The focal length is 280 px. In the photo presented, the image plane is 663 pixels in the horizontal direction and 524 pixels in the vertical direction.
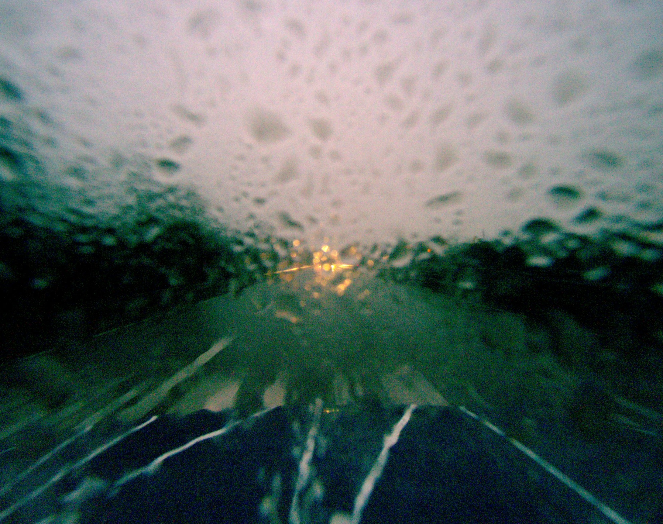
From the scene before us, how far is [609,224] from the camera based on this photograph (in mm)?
22917

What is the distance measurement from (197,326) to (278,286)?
13989 mm

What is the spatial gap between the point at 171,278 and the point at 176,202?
20.0 feet

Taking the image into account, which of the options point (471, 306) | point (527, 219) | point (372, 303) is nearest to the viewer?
point (527, 219)

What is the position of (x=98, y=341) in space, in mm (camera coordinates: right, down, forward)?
(-5741, 1955, 6551)

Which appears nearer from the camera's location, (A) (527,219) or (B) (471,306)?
(A) (527,219)

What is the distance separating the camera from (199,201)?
22086 mm

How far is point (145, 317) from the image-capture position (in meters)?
9.87

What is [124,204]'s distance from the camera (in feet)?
116

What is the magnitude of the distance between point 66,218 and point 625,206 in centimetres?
3437

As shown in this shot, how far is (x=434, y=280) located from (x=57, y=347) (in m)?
15.3

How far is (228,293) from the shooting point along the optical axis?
1734 cm

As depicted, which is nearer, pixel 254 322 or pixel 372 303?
pixel 254 322

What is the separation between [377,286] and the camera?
62.5 feet

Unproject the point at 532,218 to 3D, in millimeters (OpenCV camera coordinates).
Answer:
(2002, -425, 2855)

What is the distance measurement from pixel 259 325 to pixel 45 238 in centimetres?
2889

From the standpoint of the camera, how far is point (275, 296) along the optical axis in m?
14.8

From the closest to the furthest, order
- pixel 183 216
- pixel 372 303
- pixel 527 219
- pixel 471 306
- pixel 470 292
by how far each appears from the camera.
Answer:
pixel 527 219, pixel 471 306, pixel 372 303, pixel 470 292, pixel 183 216

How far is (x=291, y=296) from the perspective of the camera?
47.3 feet

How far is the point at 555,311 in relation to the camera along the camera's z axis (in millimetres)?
8000

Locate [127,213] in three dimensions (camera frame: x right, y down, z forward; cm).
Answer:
(-2698, -635, 3562)

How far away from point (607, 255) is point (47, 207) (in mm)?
46790

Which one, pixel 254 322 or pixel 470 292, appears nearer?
pixel 254 322
